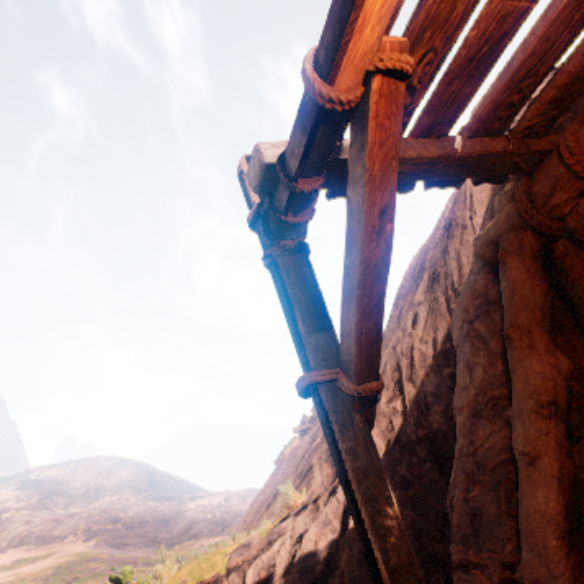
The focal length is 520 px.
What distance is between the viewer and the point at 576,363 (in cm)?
422

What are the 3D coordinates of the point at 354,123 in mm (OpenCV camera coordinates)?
(320, -799, 2731)

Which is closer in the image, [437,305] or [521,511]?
[521,511]

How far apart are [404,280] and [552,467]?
29.7ft

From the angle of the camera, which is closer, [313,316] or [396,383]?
[313,316]

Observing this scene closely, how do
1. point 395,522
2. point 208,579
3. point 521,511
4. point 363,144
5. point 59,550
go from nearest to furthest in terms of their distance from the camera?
point 363,144 < point 395,522 < point 521,511 < point 208,579 < point 59,550

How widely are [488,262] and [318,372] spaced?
7.92ft

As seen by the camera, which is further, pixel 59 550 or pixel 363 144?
pixel 59 550

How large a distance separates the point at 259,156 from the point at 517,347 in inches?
92.1

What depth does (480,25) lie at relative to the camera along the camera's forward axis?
298cm

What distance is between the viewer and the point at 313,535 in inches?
216

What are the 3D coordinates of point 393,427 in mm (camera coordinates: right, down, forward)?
(1318, 1767, 6476)

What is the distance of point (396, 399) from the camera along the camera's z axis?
6.78 metres

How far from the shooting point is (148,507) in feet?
207

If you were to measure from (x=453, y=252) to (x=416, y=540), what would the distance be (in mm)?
3750

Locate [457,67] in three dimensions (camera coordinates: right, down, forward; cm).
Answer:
(96, -125, 319)

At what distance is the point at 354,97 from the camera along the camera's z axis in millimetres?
2567

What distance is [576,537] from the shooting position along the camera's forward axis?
122 inches

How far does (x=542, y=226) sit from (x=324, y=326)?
6.99ft

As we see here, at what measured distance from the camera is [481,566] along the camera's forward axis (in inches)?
137

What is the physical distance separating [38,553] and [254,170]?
58.2 m

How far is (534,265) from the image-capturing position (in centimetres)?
421

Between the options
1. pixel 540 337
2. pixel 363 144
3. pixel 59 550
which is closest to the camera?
pixel 363 144
